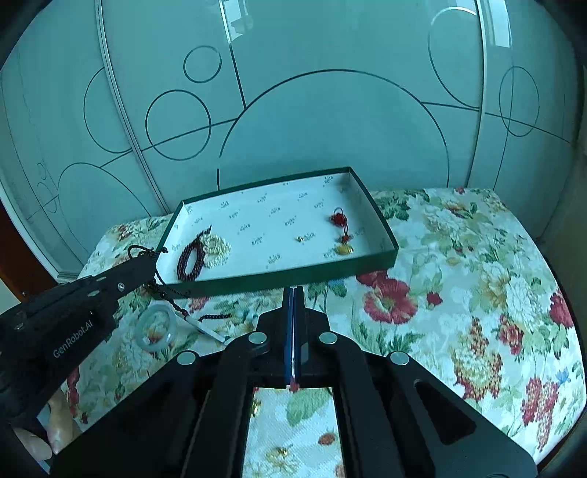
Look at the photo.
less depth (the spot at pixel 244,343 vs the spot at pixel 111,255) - The spot at pixel 244,343
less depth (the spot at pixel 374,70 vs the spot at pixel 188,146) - The spot at pixel 374,70
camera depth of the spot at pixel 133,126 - 0.34 m
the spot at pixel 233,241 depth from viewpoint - 0.34 m
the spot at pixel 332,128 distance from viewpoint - 0.36 m
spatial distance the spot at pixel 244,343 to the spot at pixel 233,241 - 0.28 m
